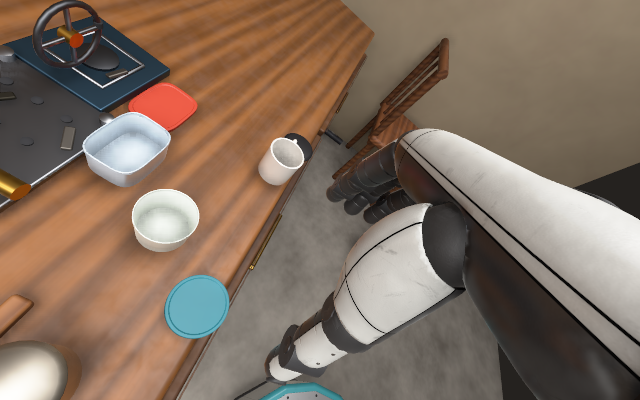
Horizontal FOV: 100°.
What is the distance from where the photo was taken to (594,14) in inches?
49.08

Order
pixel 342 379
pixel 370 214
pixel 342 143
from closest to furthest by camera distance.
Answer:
pixel 370 214, pixel 342 379, pixel 342 143

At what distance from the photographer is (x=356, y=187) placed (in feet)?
0.77

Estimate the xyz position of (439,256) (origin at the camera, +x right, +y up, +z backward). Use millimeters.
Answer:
(42, -20, -94)

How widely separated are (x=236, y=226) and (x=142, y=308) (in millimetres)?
214

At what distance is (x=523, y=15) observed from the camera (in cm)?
132.5

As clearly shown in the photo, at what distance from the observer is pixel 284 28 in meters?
1.02

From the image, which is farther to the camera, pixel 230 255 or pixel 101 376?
pixel 230 255

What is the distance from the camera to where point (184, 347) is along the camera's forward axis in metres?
0.44

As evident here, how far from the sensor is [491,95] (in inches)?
63.73

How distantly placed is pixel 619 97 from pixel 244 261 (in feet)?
6.75

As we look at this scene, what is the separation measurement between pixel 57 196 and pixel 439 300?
579mm

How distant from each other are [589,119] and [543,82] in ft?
1.20

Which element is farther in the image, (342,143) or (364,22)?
(342,143)

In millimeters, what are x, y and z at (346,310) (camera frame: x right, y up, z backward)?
(12, -49, -121)

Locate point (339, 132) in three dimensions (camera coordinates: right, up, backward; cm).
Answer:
(15.5, 53.7, -214.7)

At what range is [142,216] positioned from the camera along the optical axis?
1.602 feet

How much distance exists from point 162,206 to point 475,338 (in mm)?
2310

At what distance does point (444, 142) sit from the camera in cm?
12.6

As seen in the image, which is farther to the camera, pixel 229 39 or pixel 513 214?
pixel 229 39

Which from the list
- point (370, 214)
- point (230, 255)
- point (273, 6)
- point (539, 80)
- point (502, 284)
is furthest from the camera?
point (539, 80)

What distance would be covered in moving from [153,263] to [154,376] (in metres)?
0.17

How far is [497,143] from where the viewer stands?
5.945 feet
